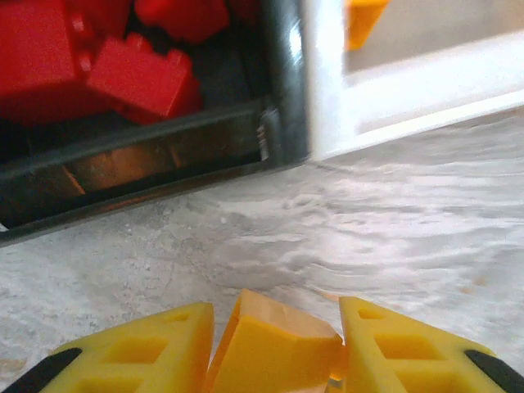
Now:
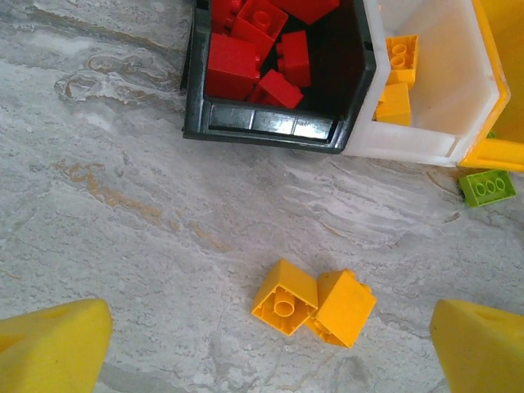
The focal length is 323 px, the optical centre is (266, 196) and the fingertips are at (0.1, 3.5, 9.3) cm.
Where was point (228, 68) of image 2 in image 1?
[9, 77]
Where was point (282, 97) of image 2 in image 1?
[141, 96]
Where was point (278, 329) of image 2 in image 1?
out of view
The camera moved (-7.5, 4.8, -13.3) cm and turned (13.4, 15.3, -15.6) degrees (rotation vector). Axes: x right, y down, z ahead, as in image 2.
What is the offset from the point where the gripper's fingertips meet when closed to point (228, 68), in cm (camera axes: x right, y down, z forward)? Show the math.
Match in image 1: (9, 77)
Lens distortion: small
With the camera's turn undone = (9, 77) rotated by (-13.4, -15.3, 15.6) degrees = (-91, 49)
Disparity in x = -91 - 228 = -319 px
Pixels from centre = -91 - 266 = -357 px
Depth = (focal length · move right - pixels from centre · move ahead) / disparity = (323 · (-7.5) - (-357) · (-13.3)) / (-319) = (-2422.5 - 4748.1) / (-319) = -7170.6 / (-319) = 22.5 cm
Right of the camera = (x - centre x) · depth / focal length = (228 - 266) · 22.5 / 323 = -2.6 cm
Down from the camera = (y - centre y) · depth / focal length = (68 - 196) · 22.5 / 323 = -8.9 cm
Offset = (right, down, depth) - fingertips = (-2.6, -8.9, 22.5) - (0.1, 3.5, 9.3) = (-2.7, -12.4, 13.2) cm
Would the fingertips close on that exact spot? no
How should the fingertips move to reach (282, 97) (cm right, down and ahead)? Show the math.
Match in image 1: (141, 96)
Lens distortion: small
With the camera's turn undone = (141, 96) rotated by (-13.4, -15.3, 15.6) degrees = (66, 122)
Disparity in x = 66 - 282 = -216 px
Pixels from centre = 66 - 266 = -200 px
Depth = (focal length · move right - pixels from centre · move ahead) / disparity = (323 · (-7.5) - (-200) · (-13.3)) / (-216) = (-2422.5 - 2660) / (-216) = -5082.5 / (-216) = 23.5 cm
Right of the camera = (x - centre x) · depth / focal length = (282 - 266) · 23.5 / 323 = 1.2 cm
Down from the camera = (y - centre y) · depth / focal length = (97 - 196) · 23.5 / 323 = -7.2 cm
Offset = (right, down, depth) - fingertips = (1.2, -7.2, 23.5) - (0.1, 3.5, 9.3) = (1.1, -10.7, 14.2) cm
Would the fingertips close on that exact spot? no
